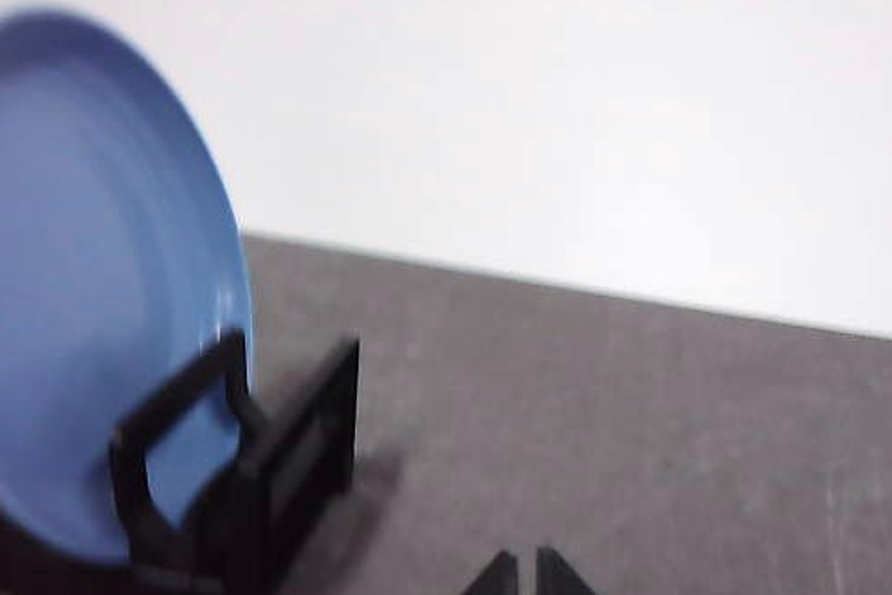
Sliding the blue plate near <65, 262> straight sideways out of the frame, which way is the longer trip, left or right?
right
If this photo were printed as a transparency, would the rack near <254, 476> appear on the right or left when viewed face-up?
left
